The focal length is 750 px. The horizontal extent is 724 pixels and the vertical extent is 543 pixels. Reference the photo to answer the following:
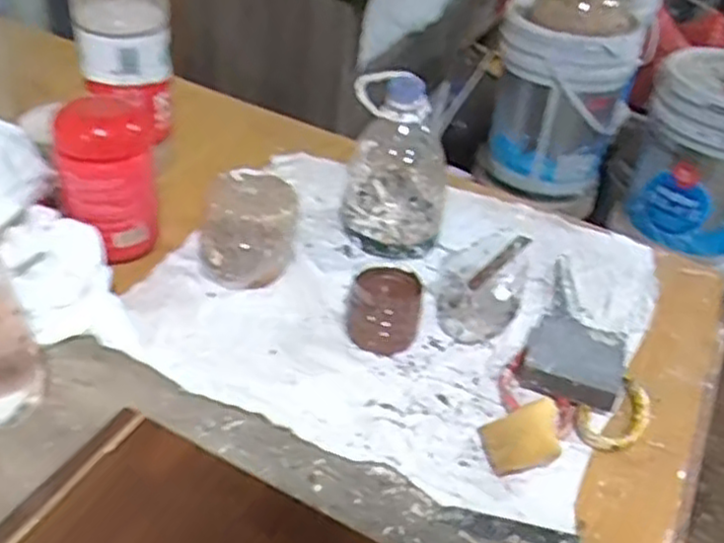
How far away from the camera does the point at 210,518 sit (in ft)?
1.481

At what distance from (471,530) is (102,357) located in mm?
313

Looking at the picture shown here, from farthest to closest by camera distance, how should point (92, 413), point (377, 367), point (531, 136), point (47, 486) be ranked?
point (531, 136), point (377, 367), point (92, 413), point (47, 486)

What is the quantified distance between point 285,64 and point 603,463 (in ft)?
3.990

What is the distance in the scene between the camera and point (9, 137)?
642 mm

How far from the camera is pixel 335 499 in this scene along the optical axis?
0.516 m

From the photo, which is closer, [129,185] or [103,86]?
[129,185]

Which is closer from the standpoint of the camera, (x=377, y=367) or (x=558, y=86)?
(x=377, y=367)

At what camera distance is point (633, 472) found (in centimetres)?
56.6

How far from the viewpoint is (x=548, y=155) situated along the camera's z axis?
1.870 m

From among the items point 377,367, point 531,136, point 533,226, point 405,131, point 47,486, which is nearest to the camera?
point 47,486

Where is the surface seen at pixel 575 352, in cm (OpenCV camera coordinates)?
(17.3, 6.6, 60.5)

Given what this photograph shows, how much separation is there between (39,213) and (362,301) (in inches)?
11.51

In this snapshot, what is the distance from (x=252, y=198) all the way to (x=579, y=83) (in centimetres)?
150.0

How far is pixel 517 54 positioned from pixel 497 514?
5.895ft

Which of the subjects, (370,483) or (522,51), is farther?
(522,51)

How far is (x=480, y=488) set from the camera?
1.774ft

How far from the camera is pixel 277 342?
641mm

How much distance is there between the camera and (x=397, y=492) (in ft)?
1.710

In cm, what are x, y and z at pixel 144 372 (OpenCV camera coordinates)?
(-17.0, 7.9, 58.4)

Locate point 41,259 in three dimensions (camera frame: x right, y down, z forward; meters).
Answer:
(-0.269, -0.010, 0.627)

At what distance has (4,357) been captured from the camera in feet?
1.615

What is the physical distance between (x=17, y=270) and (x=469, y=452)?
1.310ft
